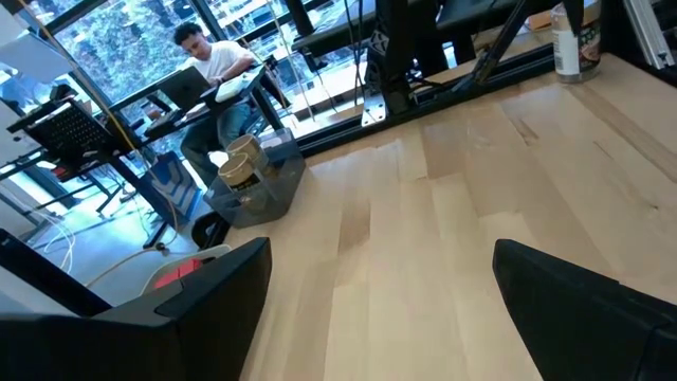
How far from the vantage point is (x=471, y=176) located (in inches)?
18.76

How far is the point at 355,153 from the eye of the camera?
2.174ft

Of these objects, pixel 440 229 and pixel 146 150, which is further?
pixel 146 150

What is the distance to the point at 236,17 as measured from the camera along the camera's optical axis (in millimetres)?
3263

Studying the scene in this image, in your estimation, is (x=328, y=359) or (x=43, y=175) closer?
(x=328, y=359)

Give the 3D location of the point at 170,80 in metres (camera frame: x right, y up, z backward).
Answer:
(-1.148, 0.760, -2.283)

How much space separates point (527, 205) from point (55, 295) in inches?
63.39

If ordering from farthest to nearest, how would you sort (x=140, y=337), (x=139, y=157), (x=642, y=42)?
(x=139, y=157) → (x=642, y=42) → (x=140, y=337)

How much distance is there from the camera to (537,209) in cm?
38.7

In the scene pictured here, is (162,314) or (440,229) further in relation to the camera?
(440,229)

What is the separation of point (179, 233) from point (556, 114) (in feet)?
9.117

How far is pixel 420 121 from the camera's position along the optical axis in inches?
25.69

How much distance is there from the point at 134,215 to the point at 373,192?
3.578m

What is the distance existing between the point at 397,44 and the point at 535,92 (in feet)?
0.797

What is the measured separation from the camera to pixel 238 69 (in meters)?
2.391

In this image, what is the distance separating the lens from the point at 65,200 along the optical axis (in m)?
3.773

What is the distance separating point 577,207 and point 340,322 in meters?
0.287

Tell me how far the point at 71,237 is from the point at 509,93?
4.562 metres

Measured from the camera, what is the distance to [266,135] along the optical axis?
0.728 m

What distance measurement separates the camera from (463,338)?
0.315m

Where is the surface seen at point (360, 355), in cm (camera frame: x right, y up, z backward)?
(1.9, -16.3, -34.5)

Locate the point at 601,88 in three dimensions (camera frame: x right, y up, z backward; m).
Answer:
(0.384, 0.157, -0.501)

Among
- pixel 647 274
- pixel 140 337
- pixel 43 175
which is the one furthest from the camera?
pixel 43 175
